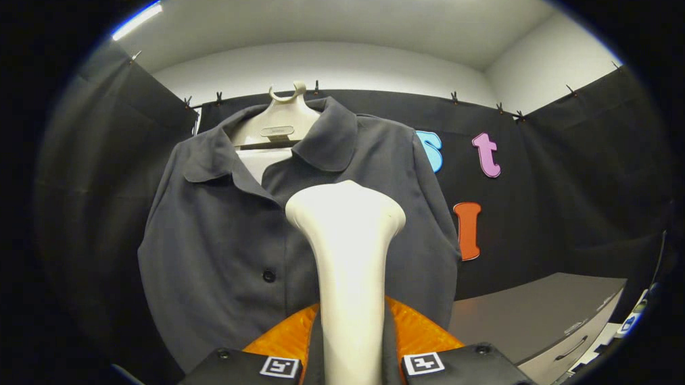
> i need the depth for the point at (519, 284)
85.9 cm.
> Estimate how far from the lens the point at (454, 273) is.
23.1 cm.
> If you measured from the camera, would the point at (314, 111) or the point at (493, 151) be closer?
The point at (314, 111).
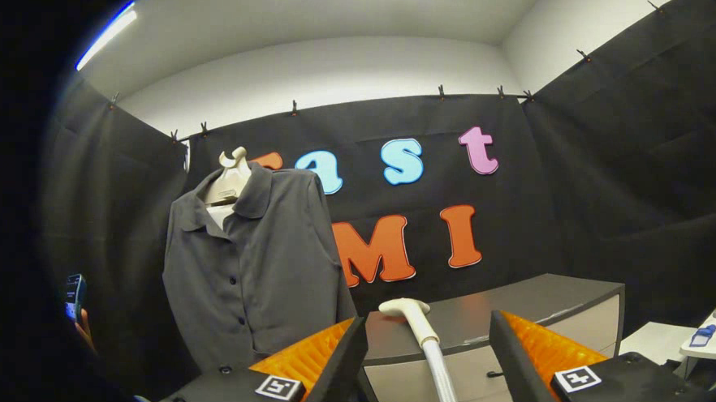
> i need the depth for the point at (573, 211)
103.5 cm.
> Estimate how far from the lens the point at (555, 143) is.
113.1 cm.
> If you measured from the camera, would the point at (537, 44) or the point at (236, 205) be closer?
The point at (236, 205).
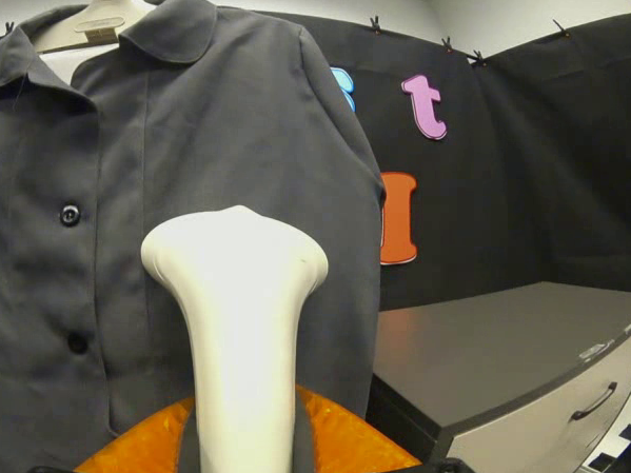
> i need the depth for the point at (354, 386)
22.5 cm.
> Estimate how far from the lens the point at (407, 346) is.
34.3 cm.
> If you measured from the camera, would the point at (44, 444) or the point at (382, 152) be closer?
The point at (44, 444).
